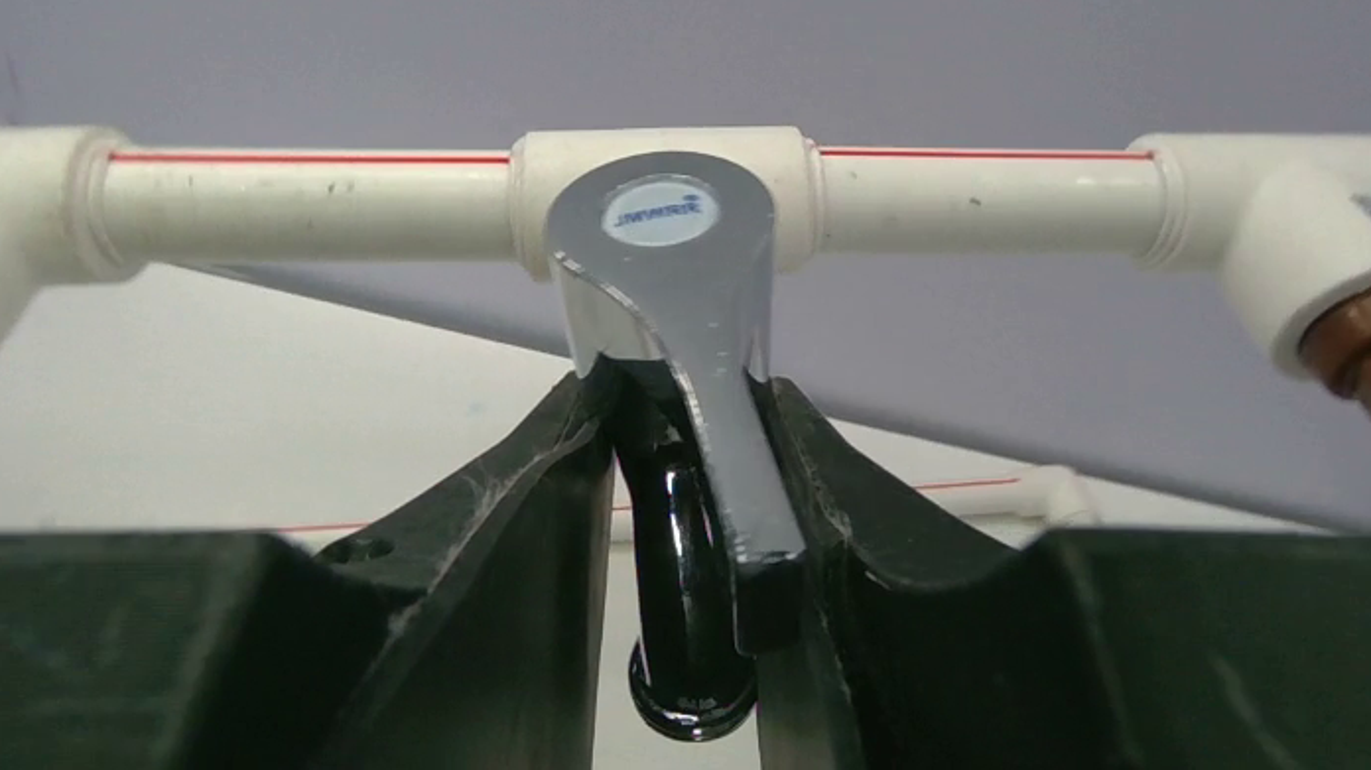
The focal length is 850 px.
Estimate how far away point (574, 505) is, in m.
0.095
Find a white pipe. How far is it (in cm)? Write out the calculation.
Location: (201, 203)
Edges: (103, 205), (507, 205)
Apparent size = 507 - 103 = 404 px
Physical size ≈ 8.3 cm
Depth = focal length × physical size / apparent size = 850 × 8.3 / 404 = 17.5 cm
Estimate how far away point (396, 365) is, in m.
0.698
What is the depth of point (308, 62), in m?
0.618
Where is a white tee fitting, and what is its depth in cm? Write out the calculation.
Location: (1297, 209)
Edges: (1296, 137), (1301, 378)
Apparent size = √((1301 - 1296)² + (378 - 137)²) = 241 px
Physical size ≈ 5.8 cm
Depth = focal length × physical size / apparent size = 850 × 5.8 / 241 = 20.5 cm
